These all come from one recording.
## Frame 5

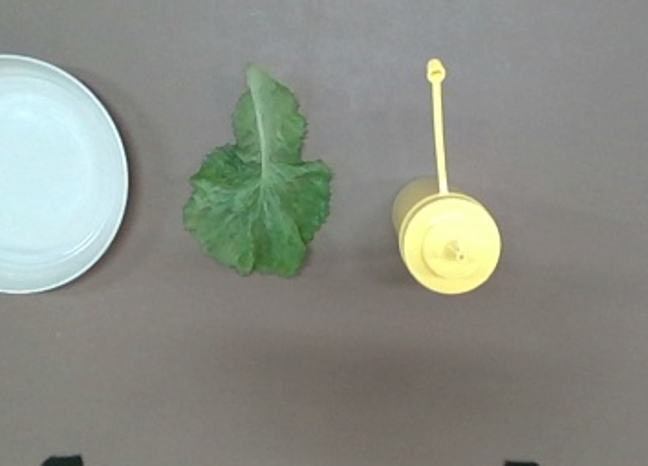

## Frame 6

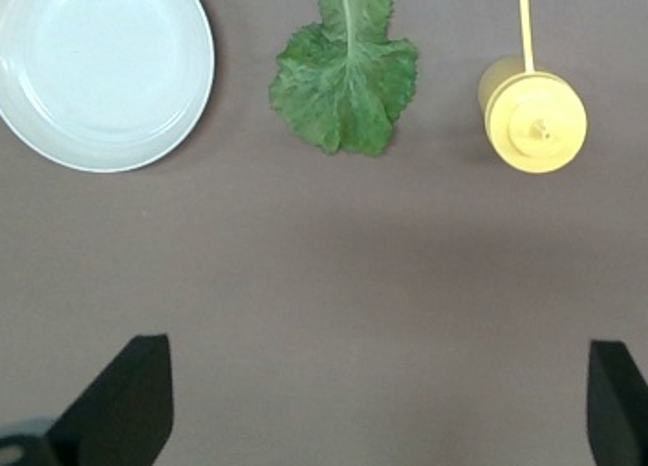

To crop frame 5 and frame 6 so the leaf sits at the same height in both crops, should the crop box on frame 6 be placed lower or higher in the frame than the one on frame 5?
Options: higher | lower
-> higher
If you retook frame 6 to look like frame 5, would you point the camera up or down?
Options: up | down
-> up
